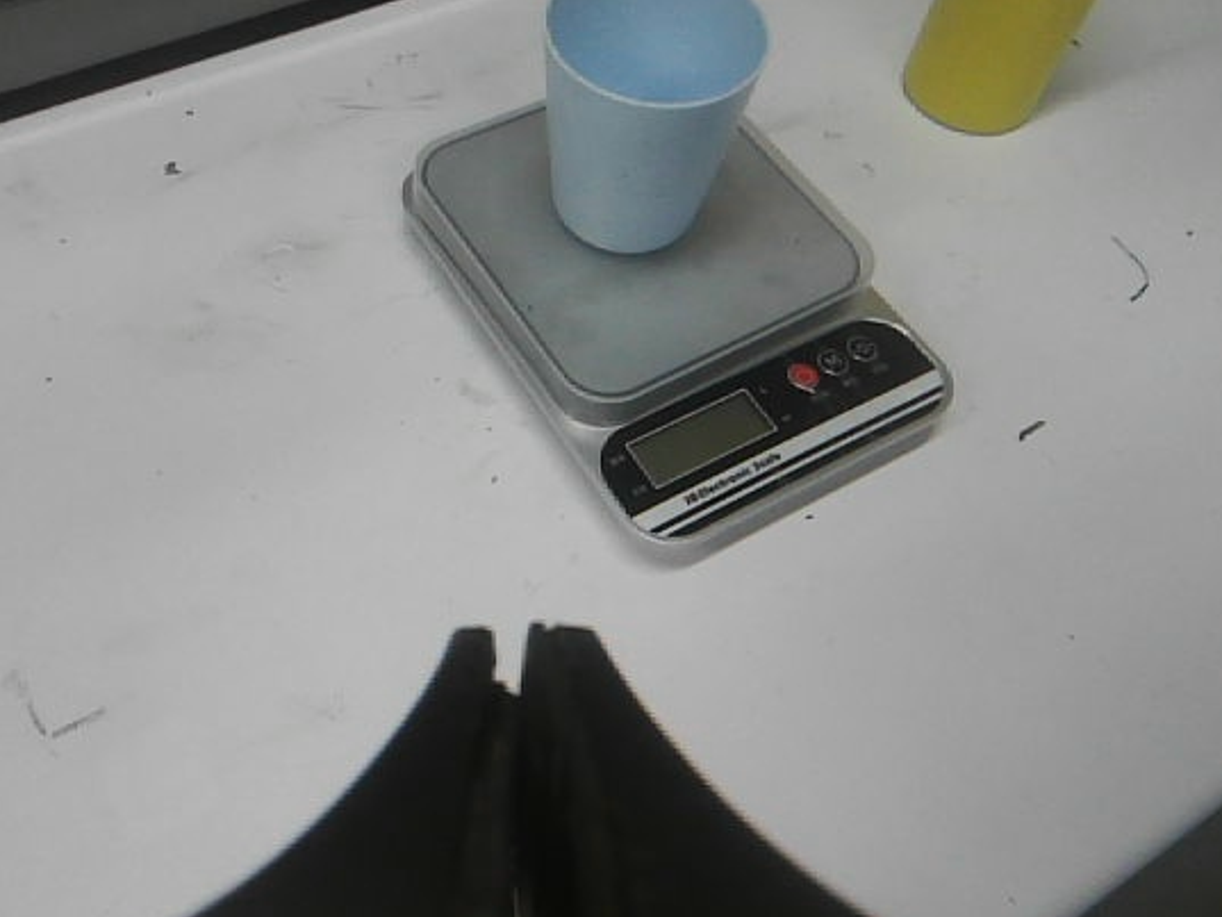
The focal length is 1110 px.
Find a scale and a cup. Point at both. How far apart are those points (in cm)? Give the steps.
Scale: at (727, 374), depth ~ 42.0 cm
Cup: at (656, 44), depth ~ 41.1 cm
Difference across the image ~ 12.3 cm
Depth difference = 42.0 - 41.1 = 0.9 cm
Distance = sqrt(difference across the image**2 + depth difference**2) = sqrt(12.3**2 + 0.9**2) = 12.3 cm
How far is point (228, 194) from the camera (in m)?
0.485
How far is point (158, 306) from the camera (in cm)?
45.0
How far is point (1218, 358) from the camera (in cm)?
46.7
